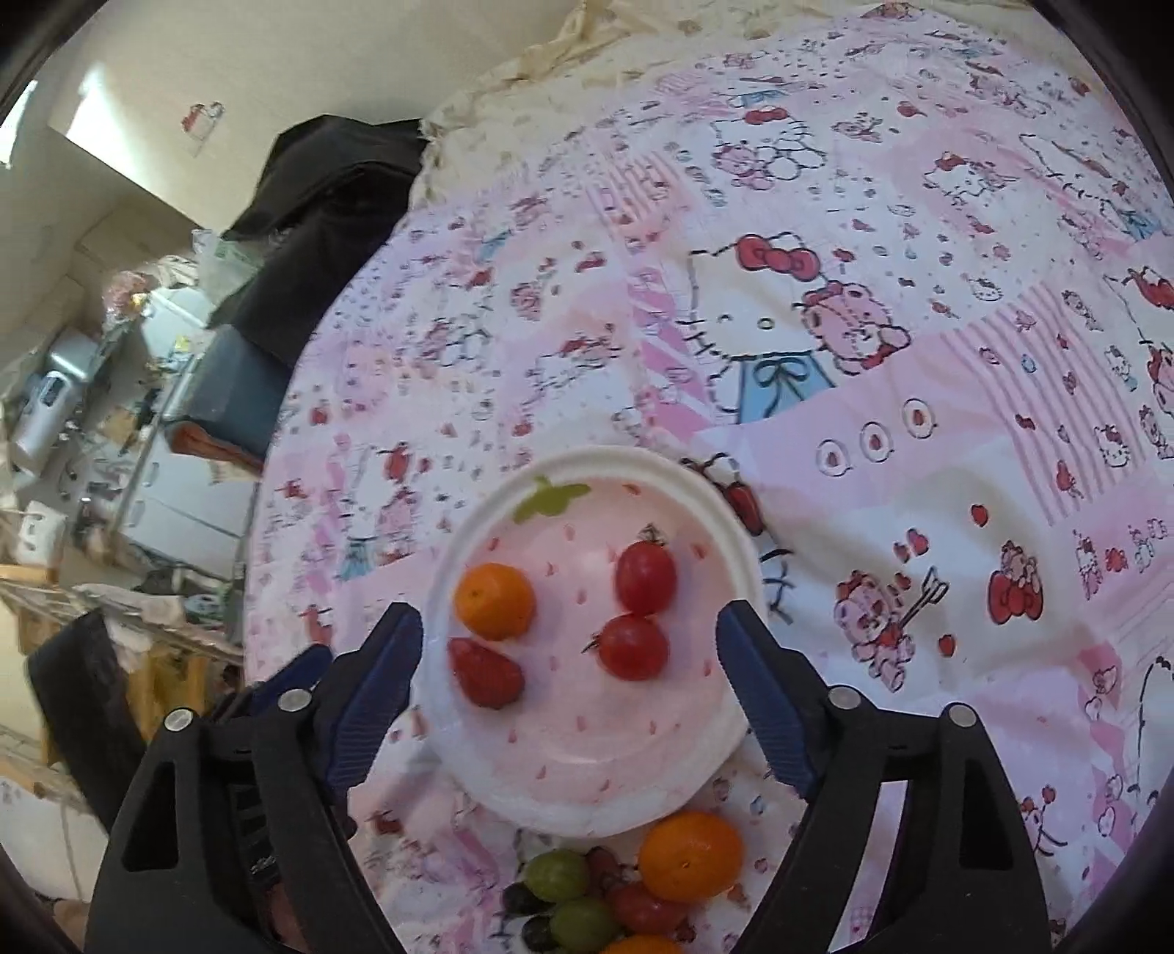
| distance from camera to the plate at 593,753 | 19.7cm |
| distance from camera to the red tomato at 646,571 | 20.0cm |
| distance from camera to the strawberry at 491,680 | 21.9cm |
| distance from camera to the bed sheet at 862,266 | 18.5cm |
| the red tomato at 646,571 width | 2.8cm |
